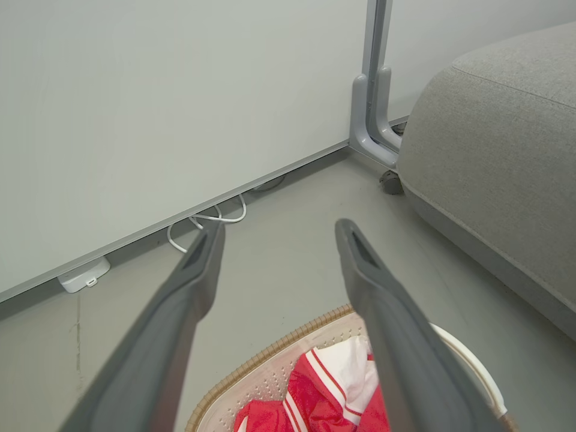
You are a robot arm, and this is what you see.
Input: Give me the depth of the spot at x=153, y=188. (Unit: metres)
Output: About 0.57 metres.
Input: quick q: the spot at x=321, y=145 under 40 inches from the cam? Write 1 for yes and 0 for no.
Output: 1
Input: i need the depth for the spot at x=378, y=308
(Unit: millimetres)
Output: About 66 millimetres.
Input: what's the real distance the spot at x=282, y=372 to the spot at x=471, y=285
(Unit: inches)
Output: About 15 inches.
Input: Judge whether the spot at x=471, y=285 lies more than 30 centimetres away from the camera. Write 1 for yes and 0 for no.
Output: 1
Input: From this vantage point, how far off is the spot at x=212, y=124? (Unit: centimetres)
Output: About 56 centimetres.
